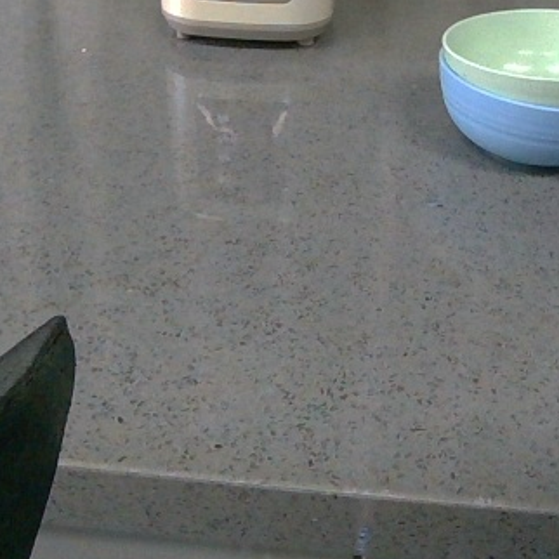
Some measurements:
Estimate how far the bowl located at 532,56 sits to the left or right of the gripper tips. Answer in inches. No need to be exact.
6 to the right

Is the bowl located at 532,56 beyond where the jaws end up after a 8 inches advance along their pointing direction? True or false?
True.

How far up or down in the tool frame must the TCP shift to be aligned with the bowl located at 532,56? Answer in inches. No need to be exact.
3 down

